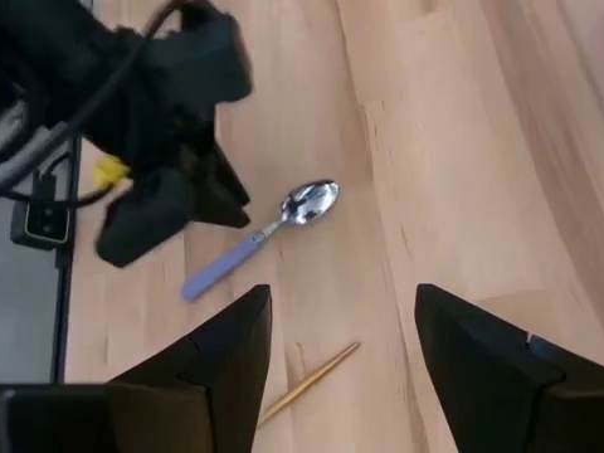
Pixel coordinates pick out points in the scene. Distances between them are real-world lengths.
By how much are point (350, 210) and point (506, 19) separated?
19.5cm

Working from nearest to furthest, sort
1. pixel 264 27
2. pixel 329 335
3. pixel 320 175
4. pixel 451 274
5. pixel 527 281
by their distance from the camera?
pixel 527 281 → pixel 451 274 → pixel 329 335 → pixel 320 175 → pixel 264 27

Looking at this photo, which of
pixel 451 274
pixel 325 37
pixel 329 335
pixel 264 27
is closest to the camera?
pixel 451 274

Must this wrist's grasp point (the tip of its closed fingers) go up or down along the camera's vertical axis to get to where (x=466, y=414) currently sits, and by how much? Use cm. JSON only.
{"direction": "down", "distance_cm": 1.8}

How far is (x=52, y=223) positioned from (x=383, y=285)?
349 millimetres

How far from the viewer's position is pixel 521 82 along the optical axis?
0.298 meters

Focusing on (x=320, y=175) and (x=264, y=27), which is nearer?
(x=320, y=175)

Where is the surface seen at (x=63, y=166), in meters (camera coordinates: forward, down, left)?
(0.486, -0.071, 0.281)

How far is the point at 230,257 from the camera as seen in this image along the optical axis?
13.99 inches

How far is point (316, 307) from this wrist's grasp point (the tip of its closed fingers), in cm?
21.0

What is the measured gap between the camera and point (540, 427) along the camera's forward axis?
0.058m

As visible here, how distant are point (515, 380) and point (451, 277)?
228mm

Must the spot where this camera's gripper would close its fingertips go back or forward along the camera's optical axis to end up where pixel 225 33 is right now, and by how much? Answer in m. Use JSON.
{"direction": "forward", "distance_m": 0.111}

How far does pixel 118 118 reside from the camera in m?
0.225

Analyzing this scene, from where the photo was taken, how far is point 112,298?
0.403 metres

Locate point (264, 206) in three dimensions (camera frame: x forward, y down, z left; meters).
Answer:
(0.360, -0.017, 0.032)

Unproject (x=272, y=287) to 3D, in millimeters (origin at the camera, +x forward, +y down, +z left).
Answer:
(334, 50, 24)

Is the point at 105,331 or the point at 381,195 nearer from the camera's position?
the point at 381,195

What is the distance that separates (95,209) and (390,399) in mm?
363

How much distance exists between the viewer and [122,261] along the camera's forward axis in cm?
21.1

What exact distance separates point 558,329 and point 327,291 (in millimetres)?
155

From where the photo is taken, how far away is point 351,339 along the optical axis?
0.971ft

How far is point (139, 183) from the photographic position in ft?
0.688

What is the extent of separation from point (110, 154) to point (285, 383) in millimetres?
200

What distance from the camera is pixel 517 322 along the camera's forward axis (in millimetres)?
256

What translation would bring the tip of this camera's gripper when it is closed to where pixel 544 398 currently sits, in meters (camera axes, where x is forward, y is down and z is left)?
(-0.052, 0.005, -0.022)

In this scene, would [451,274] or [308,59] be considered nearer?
[451,274]
